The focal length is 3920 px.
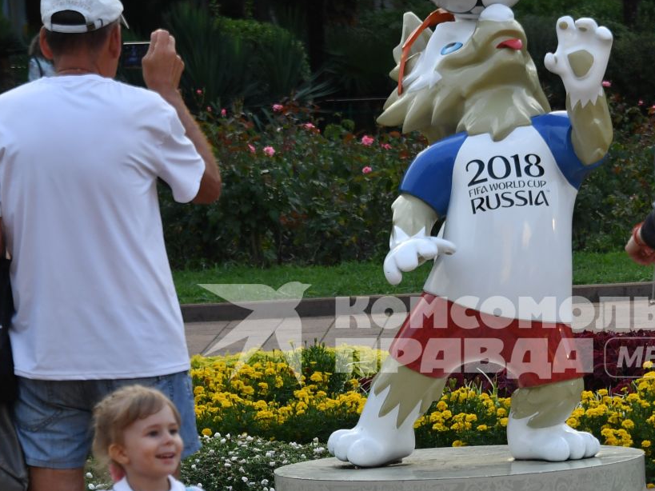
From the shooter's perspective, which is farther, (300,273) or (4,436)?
(300,273)

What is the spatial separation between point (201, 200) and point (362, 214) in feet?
78.7

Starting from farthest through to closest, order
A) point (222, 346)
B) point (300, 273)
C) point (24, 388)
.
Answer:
point (300, 273) > point (222, 346) > point (24, 388)

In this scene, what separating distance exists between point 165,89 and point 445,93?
3.97 meters

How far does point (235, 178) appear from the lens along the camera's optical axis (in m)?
33.9

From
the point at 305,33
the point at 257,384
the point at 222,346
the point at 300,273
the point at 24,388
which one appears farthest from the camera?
the point at 305,33

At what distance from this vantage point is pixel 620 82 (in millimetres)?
56812

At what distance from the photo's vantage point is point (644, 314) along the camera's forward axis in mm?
25150

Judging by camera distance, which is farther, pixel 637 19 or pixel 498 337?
pixel 637 19

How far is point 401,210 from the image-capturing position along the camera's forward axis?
529 inches

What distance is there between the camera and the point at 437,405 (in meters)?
18.2

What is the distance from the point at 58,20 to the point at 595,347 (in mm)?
11556

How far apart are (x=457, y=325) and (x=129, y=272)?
4244mm

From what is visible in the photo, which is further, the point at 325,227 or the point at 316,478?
the point at 325,227

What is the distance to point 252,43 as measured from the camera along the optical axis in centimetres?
4766

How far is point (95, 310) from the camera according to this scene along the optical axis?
30.3ft

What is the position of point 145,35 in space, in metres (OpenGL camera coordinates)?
(-2.92, 3.38, -63.35)

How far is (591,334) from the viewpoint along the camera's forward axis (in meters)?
21.3

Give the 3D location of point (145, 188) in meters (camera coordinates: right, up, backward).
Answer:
(-0.43, 0.14, -9.39)

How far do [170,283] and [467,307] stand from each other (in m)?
3.98

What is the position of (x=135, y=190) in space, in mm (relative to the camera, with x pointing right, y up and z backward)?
(-455, 130, -9332)

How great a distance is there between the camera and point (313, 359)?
20.6m

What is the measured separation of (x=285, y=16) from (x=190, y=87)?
15.5 meters
